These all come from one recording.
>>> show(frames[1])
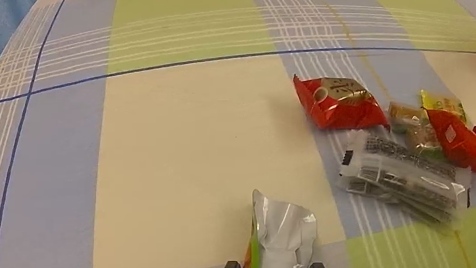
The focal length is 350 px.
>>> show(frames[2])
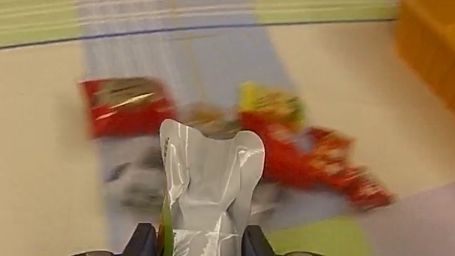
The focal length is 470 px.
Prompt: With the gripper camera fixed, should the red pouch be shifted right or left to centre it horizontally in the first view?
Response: left

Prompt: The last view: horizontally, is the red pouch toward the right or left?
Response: left

